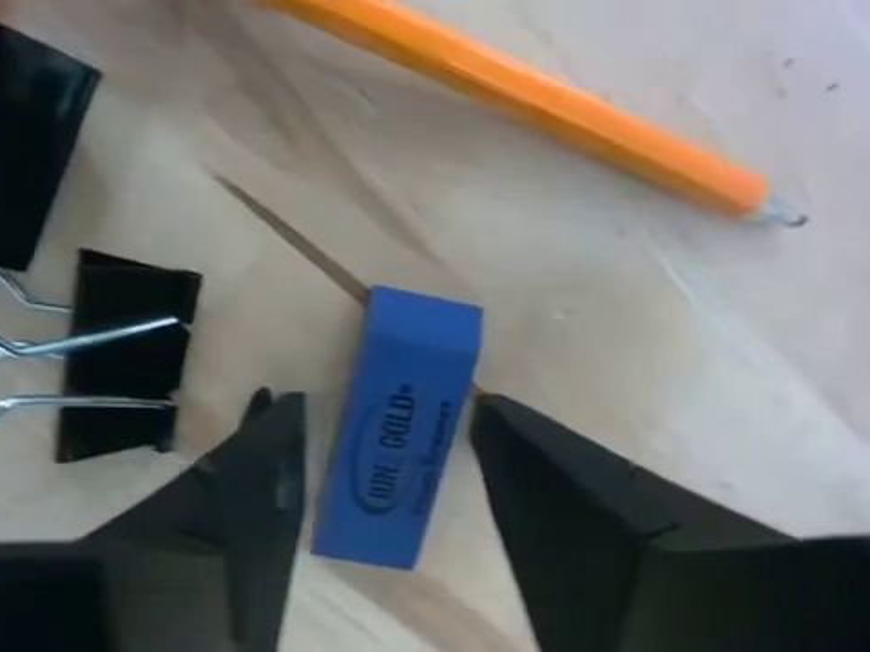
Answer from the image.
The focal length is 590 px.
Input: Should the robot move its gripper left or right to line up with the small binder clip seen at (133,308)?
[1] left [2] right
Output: 1
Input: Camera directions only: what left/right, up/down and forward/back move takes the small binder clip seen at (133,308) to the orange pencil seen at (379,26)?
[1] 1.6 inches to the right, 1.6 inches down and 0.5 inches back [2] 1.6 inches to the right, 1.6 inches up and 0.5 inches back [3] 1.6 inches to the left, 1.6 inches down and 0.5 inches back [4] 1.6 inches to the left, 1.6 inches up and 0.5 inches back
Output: 2
